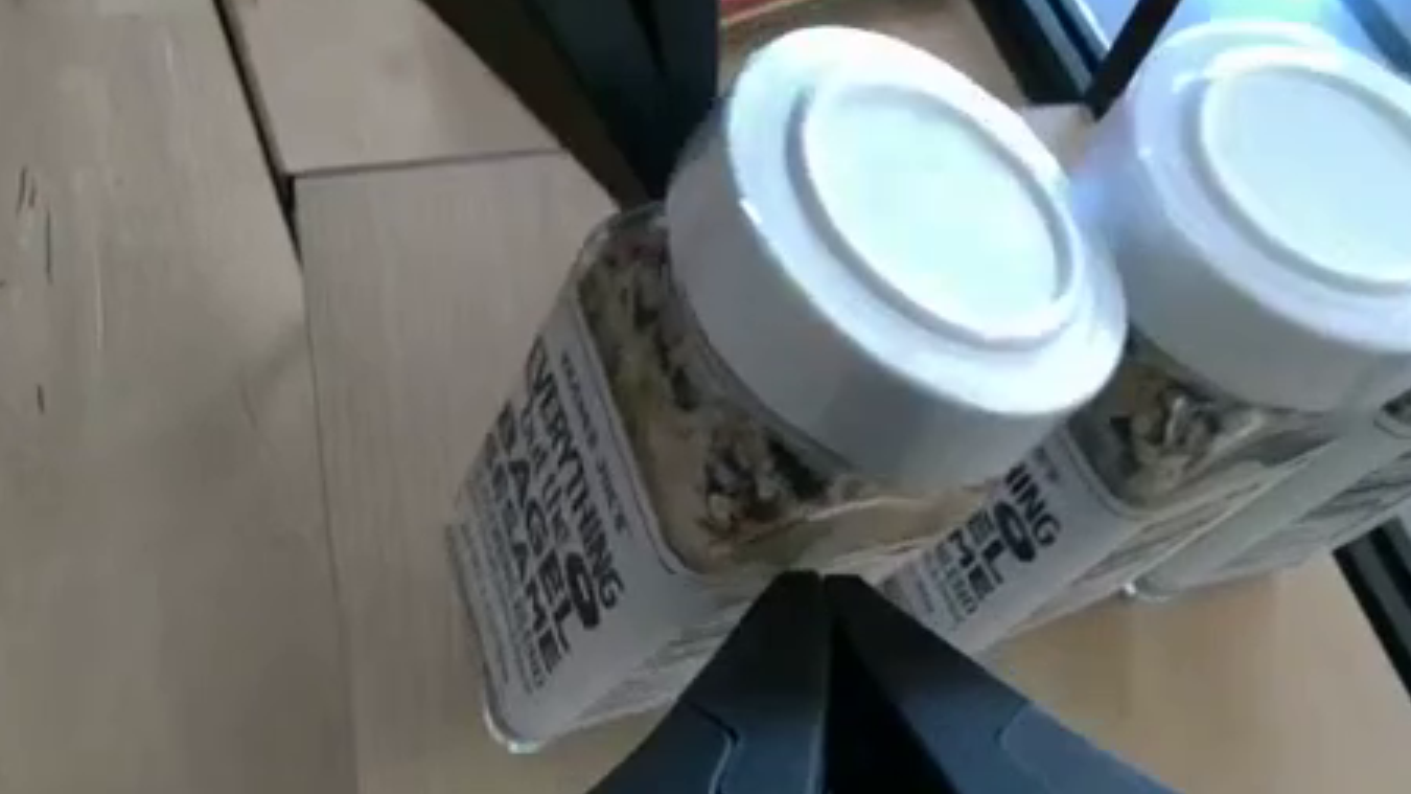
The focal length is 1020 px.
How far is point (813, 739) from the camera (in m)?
0.070
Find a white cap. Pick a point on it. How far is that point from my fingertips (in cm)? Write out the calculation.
Where the fingertips would meet: pixel (826, 616), depth ≈ 10.9 cm
White cap: pixel (901, 290), depth ≈ 8.3 cm
Ahead = object depth − fingertip depth = 8.3 − 10.9 = -2.6 cm
Right of the fingertips ≈ 0.4 cm
Down from the fingertips ≈ -3.1 cm
Straight-line distance = √(ahead² + right² + down²) = √((-2.6)² + 0.4² + (-3.1)²) = 4.1 cm
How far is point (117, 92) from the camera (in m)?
0.274
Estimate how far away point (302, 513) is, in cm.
22.8
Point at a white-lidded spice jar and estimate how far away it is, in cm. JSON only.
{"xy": [829, 331], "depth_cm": 8.2}
